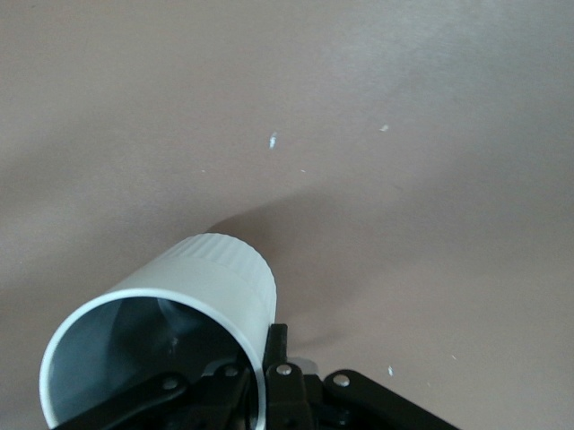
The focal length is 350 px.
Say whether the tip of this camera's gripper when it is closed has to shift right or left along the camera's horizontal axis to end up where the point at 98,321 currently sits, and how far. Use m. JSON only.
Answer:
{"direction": "left", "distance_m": 0.073}

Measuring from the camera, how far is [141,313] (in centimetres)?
18.8

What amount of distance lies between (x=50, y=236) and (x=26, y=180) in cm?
3.9

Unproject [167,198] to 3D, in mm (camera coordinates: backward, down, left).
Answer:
(-228, -12, 80)

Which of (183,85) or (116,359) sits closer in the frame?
(116,359)

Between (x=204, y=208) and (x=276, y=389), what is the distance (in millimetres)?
147

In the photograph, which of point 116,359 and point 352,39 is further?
point 352,39

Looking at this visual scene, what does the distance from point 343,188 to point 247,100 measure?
82mm

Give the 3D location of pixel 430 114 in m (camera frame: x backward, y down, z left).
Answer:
(-0.215, -0.064, -0.088)

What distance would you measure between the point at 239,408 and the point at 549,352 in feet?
0.83

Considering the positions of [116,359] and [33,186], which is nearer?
[116,359]

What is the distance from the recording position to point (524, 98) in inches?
8.35

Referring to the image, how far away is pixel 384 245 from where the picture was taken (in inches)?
9.18

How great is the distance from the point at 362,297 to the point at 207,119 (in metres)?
0.16

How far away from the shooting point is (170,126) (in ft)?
0.72

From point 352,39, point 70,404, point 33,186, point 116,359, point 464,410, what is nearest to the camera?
point 70,404

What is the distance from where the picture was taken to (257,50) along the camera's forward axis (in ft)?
0.69

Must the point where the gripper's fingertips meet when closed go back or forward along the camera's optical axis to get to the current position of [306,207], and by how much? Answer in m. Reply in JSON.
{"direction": "forward", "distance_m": 0.065}

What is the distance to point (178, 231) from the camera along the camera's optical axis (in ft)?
0.76

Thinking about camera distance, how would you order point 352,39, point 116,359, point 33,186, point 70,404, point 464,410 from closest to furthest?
1. point 70,404
2. point 116,359
3. point 352,39
4. point 33,186
5. point 464,410

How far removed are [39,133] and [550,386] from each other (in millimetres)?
396

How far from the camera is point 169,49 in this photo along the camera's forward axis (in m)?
0.21

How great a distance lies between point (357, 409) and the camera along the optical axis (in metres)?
0.10

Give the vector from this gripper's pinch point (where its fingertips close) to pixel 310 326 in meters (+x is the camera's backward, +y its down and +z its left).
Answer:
(-0.082, 0.018, -0.026)

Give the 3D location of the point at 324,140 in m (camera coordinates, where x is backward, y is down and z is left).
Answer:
(-0.220, -0.048, -0.022)

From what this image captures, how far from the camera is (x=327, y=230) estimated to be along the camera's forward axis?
9.13 inches

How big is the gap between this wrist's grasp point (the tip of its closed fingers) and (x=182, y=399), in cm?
6.2
